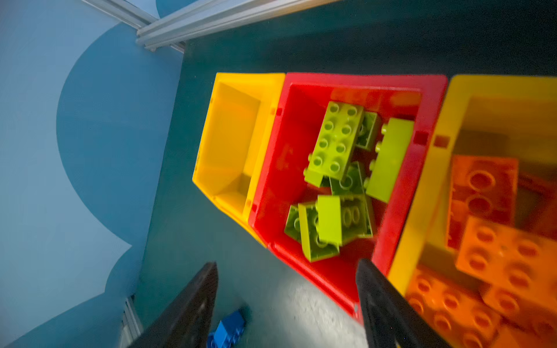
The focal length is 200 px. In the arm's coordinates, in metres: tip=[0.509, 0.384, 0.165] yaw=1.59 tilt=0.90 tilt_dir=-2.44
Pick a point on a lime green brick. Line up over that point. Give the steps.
Lime green brick: pixel (397, 131)
Going straight down, the gripper lands at: (348, 240)
Gap right in the picture ≈ 0.046 m
Gap up in the picture ≈ 0.082 m
Picture right, in the arm's axes = (cos(yaw), sin(yaw)) = (cos(1.59), sin(1.59)) = (-0.019, 1.000)
Picture up, in the arm's axes = (-sin(yaw), cos(yaw)) = (-1.000, -0.019)
Move = gap right × picture right + gap up × picture up = 0.046 × (-0.019, 1.000) + 0.082 × (-1.000, -0.019) = (-0.083, 0.044) m
Goal = tip + move = (0.509, 0.384) + (-0.083, 0.044) = (0.426, 0.428) m
Length of the move = √((-0.083)² + 0.044²) = 0.094 m
Lined up to begin with (within 0.02 m)? 0.094 ≥ 0.02, so no
